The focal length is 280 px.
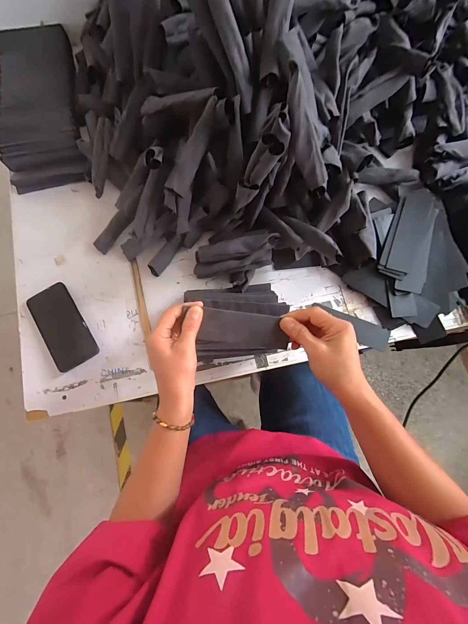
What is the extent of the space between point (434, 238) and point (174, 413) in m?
0.552

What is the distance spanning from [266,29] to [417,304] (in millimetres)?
497

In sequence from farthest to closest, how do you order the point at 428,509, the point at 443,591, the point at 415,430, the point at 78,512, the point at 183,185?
the point at 415,430, the point at 78,512, the point at 183,185, the point at 428,509, the point at 443,591

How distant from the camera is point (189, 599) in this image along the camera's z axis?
0.189 meters

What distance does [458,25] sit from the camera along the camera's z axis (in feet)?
1.851

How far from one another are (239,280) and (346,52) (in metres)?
0.374

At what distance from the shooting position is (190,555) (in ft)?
0.734

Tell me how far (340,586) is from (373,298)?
1.517 feet

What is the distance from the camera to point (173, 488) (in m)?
0.351

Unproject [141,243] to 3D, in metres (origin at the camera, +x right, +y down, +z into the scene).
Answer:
(-0.176, -0.124, 0.523)

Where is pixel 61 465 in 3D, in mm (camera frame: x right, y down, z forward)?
(-749, 670, 1108)

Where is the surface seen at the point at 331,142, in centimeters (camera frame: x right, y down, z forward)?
(15.6, -27.4, 50.1)

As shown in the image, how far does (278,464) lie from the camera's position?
1.156ft

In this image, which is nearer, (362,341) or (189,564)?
(189,564)

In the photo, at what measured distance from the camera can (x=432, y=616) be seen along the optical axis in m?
0.182

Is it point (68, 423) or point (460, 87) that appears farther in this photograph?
point (68, 423)

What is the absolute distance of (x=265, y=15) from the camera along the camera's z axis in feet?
1.396

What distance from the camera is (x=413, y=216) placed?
22.01 inches

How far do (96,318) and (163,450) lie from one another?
0.305 metres

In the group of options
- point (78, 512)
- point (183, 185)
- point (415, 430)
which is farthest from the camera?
point (415, 430)

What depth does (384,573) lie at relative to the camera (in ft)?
0.680

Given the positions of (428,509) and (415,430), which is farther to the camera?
(415,430)

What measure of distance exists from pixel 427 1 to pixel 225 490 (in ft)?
2.349
